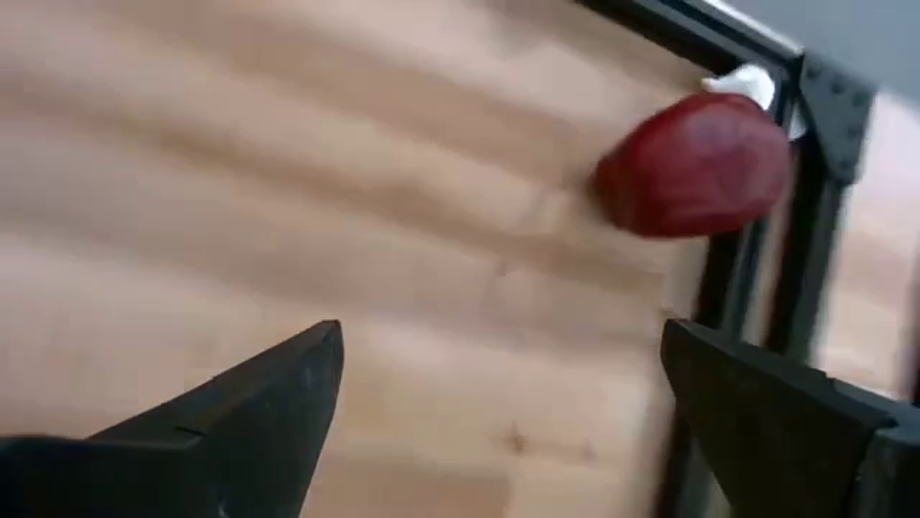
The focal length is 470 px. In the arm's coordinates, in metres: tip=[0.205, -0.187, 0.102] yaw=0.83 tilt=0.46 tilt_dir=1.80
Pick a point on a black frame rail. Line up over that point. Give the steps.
Black frame rail: pixel (700, 33)
Where the gripper would land: (428, 303)
Gap right in the picture ≈ 0.145 m
Gap up in the picture ≈ 0.144 m
Picture right, in the arm's axes = (cos(yaw), sin(yaw)) = (cos(0.83), sin(0.83)) = (0.675, 0.738)
Picture up, in the arm's axes = (-sin(yaw), cos(yaw)) = (-0.738, 0.675)
Move = gap right × picture right + gap up × picture up = 0.145 × (0.675, 0.738) + 0.144 × (-0.738, 0.675) = (-0.008, 0.204) m
Target = tip + move = (0.205, -0.187) + (-0.008, 0.204) = (0.197, 0.017) m
Distance to move = √((-0.008)² + 0.204²) = 0.204 m
Lined up already (within 0.02 m)? 0.204 ≥ 0.02, so no
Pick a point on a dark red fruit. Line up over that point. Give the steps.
Dark red fruit: pixel (692, 177)
Where the gripper would land: (428, 303)
Gap right in the picture ≈ 0.110 m
Gap up in the picture ≈ 0.057 m
Picture right, in the arm's axes = (cos(yaw), sin(yaw)) = (cos(0.83), sin(0.83)) = (0.675, 0.738)
Picture up, in the arm's axes = (-sin(yaw), cos(yaw)) = (-0.738, 0.675)
Move = gap right × picture right + gap up × picture up = 0.110 × (0.675, 0.738) + 0.057 × (-0.738, 0.675) = (0.032, 0.120) m
Target = tip + move = (0.205, -0.187) + (0.032, 0.120) = (0.237, -0.067) m
Distance to move = √(0.032² + 0.120²) = 0.124 m
Lined up already (within 0.02 m)? 0.124 ≥ 0.02, so no
